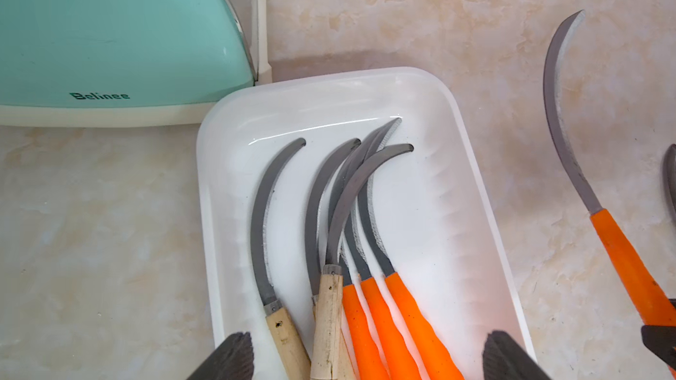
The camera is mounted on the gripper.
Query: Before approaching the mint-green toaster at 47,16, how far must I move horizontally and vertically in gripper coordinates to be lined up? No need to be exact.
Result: 19 cm to the left and 8 cm up
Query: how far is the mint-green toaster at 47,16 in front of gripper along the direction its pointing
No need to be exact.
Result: approximately 15 cm
